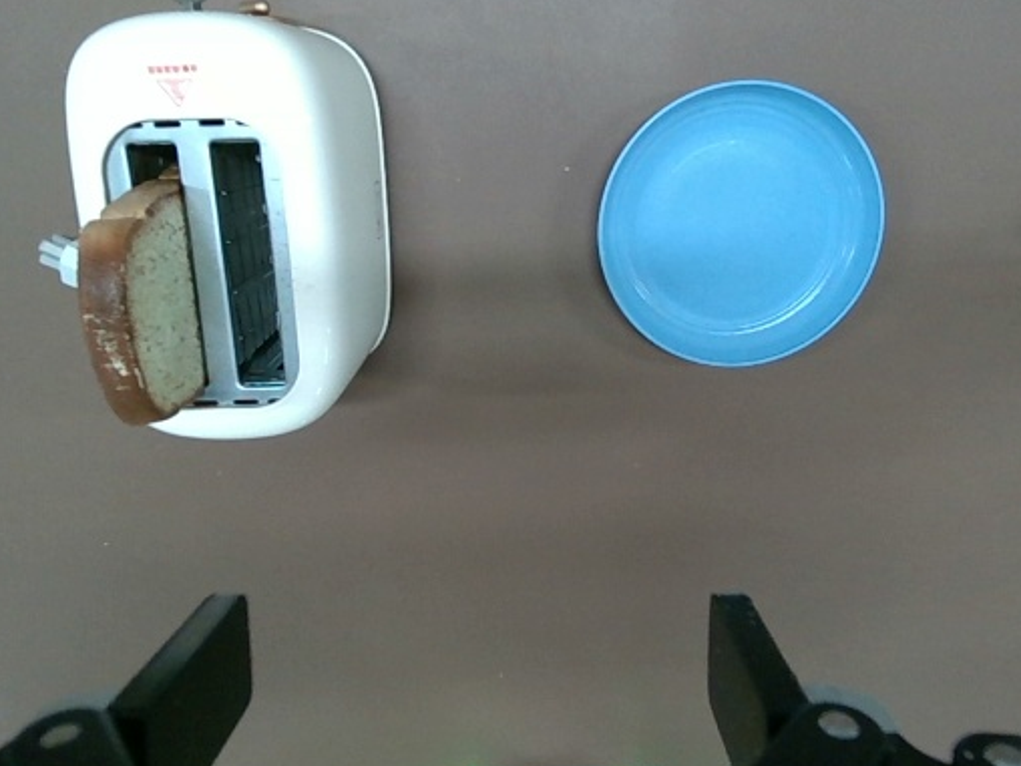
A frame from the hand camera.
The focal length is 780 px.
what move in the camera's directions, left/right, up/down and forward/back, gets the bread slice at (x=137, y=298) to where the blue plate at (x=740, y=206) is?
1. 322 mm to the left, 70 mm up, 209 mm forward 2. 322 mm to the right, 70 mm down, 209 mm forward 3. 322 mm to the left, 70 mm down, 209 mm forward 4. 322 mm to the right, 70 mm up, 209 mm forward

4. 322 mm to the right, 70 mm up, 209 mm forward

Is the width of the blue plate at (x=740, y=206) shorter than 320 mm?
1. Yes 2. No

1. Yes

